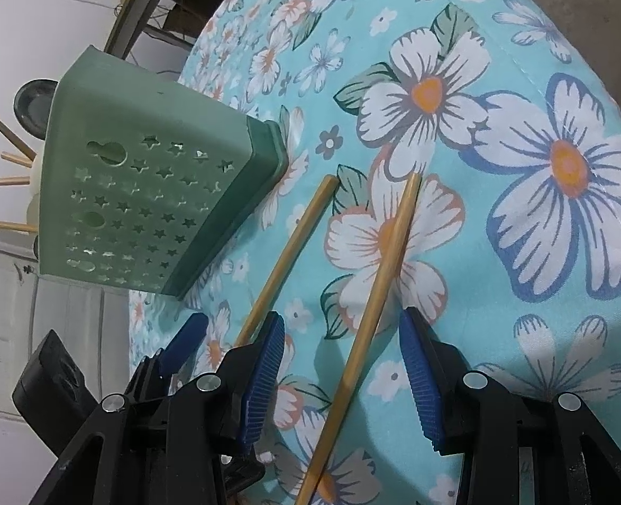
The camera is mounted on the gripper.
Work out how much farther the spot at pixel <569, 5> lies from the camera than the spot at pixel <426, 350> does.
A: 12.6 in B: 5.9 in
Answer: A
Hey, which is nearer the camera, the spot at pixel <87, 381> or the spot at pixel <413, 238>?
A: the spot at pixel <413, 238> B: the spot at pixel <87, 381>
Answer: A
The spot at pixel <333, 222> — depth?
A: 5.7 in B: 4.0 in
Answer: A
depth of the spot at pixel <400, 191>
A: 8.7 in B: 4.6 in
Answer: B
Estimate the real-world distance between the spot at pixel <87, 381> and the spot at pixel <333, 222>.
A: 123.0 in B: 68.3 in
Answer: B
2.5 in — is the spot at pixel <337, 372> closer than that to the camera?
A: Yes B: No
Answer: B
